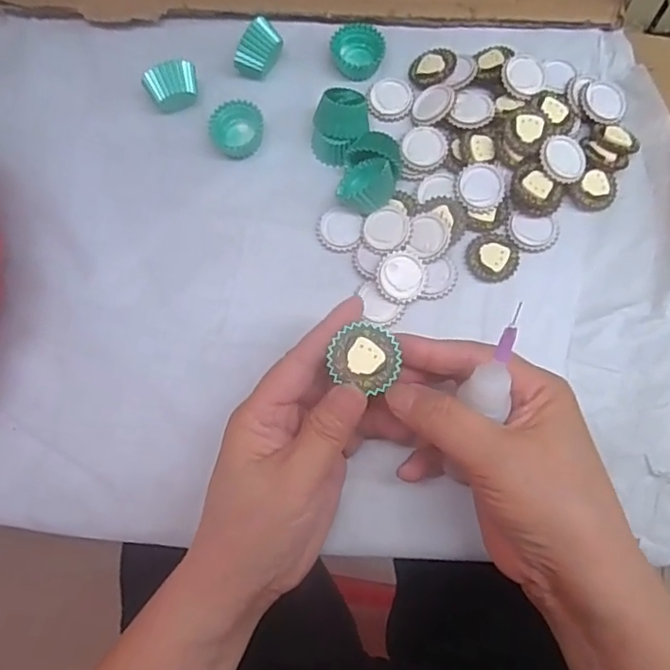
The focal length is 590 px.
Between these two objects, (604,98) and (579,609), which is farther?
(604,98)

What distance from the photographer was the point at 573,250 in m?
0.333

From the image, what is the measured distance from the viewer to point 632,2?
361 millimetres

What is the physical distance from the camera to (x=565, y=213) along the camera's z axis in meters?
0.338

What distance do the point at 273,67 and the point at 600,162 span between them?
20.7cm

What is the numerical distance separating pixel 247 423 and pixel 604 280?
0.687 feet

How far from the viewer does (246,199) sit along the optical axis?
1.166 ft

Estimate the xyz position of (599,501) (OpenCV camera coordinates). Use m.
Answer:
(0.104, 0.065, 0.232)

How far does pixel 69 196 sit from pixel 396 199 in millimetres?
196

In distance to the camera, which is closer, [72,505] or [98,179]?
[72,505]

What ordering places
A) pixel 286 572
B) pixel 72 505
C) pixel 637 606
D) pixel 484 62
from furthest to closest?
1. pixel 484 62
2. pixel 72 505
3. pixel 286 572
4. pixel 637 606

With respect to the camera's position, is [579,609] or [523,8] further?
[523,8]

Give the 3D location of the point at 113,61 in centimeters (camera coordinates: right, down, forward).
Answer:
(-14.4, -17.8, 38.6)

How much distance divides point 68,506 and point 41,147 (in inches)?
8.57

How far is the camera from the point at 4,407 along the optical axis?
1.073 feet

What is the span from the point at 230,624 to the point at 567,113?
324mm

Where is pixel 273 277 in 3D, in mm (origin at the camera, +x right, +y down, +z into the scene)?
(-35, -33, 340)

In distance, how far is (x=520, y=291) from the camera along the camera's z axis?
32.9 centimetres

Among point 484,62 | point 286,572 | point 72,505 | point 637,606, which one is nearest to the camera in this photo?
point 637,606

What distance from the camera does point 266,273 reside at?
341 mm

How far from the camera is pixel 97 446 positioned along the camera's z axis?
32.0 centimetres

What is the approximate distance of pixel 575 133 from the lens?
13.62 inches

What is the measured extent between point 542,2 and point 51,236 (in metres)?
0.332
